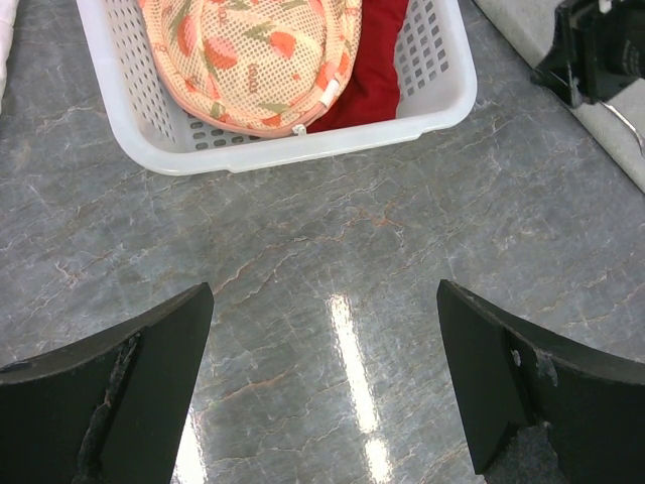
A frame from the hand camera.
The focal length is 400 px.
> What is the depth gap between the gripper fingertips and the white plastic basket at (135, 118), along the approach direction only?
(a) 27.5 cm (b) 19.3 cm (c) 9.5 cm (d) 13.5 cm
d
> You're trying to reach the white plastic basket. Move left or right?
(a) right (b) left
b
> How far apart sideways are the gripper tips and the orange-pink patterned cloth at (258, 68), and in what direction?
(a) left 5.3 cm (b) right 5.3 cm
a
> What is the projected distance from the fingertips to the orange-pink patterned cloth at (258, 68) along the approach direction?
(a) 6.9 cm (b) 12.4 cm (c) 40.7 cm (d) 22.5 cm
d
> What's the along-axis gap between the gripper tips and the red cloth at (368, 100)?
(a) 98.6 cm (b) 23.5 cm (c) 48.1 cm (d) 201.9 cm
b
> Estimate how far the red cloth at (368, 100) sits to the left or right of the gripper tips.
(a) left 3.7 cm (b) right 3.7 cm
b
